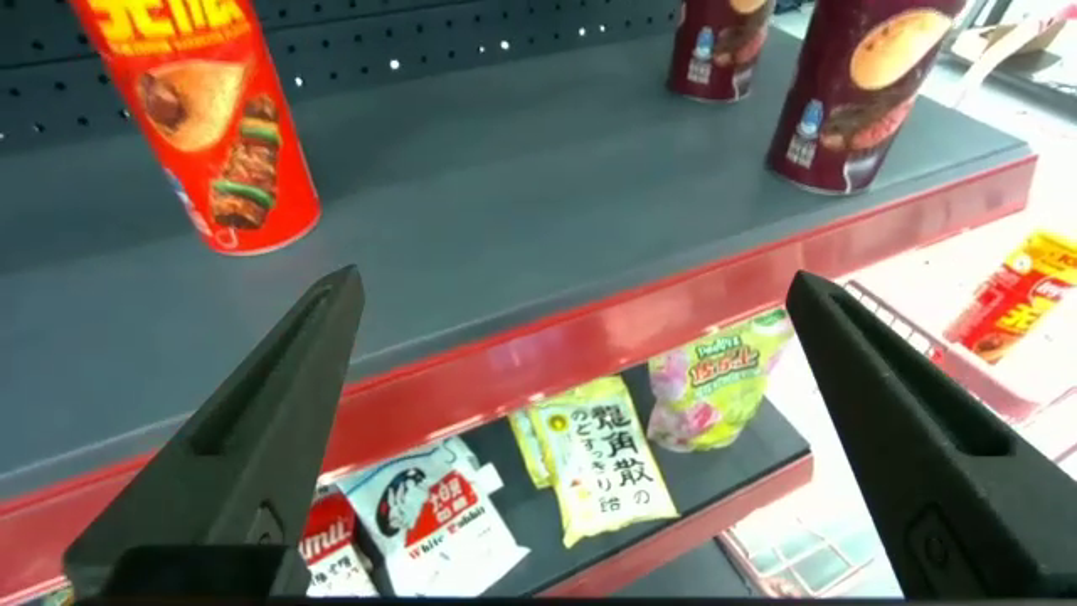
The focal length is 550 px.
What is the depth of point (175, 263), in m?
0.30
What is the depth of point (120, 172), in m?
0.38
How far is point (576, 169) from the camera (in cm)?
35.7
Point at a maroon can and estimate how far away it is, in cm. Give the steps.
Pixel: (872, 41)
Edge pixels: (801, 52), (911, 107)
Size in pixels = sqrt((911 - 801)^2 + (107 - 52)^2) = 123 px
True size: about 6.5 cm
Distance = focal length * true size / size in pixels = 550 * 6.5 / 123 = 29.1 cm
